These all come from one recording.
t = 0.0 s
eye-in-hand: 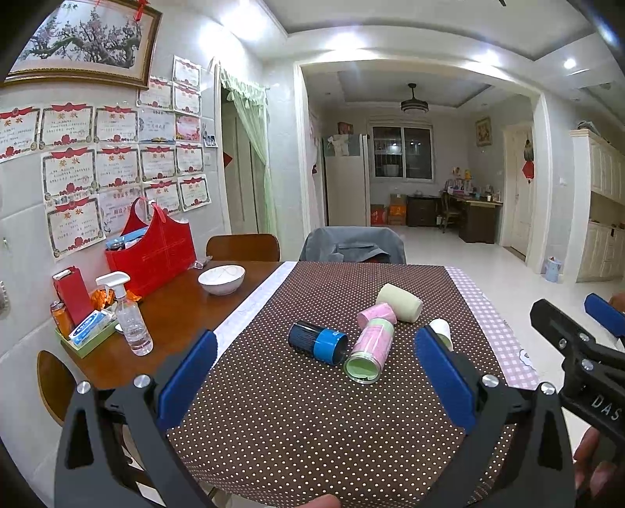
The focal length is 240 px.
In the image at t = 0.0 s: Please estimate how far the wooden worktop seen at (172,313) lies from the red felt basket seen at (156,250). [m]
0.312 m
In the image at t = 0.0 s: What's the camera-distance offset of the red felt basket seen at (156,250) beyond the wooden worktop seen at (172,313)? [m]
0.158 m
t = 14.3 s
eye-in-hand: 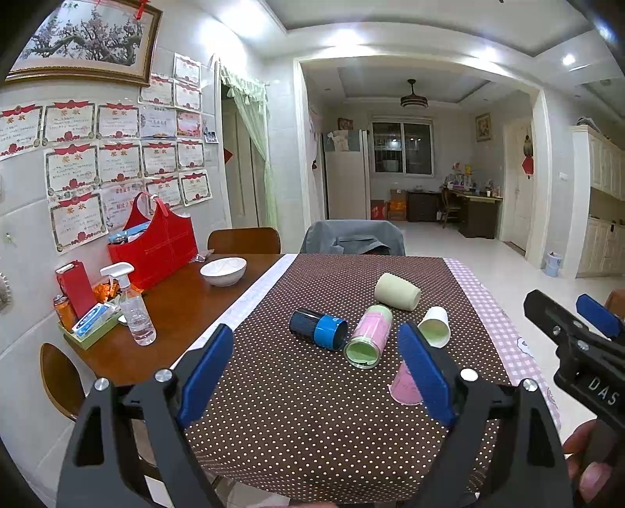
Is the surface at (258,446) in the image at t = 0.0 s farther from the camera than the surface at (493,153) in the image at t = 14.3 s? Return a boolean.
false
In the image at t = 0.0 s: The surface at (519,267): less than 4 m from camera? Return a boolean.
true
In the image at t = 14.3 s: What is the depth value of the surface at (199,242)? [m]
1.364 m
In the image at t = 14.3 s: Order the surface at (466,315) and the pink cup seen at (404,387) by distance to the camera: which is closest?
the pink cup seen at (404,387)
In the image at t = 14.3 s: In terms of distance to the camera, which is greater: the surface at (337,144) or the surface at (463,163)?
the surface at (463,163)
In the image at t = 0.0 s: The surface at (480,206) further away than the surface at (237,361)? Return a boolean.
true
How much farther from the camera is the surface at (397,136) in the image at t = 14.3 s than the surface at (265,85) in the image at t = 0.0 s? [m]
2.273 m
